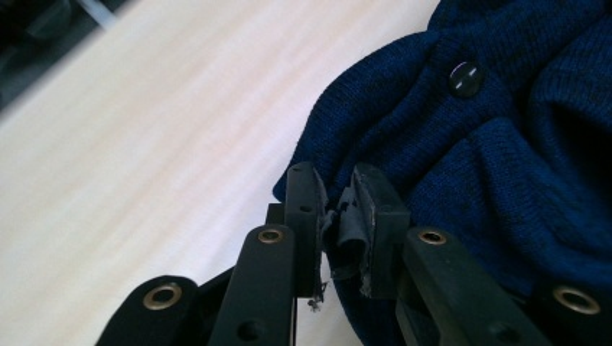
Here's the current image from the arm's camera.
[INFO] the spot at pixel x=152, y=48 depth (millimetres): 261
[INFO] the blue knit at x=505, y=166 depth value (millimetres): 89
[INFO] closer one (the spot at pixel x=57, y=143, the dark button): dark button
[INFO] farther object (the spot at pixel x=469, y=154 | the spot at pixel x=155, y=229): spot at pixel x=155, y=229
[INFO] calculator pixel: not in frame
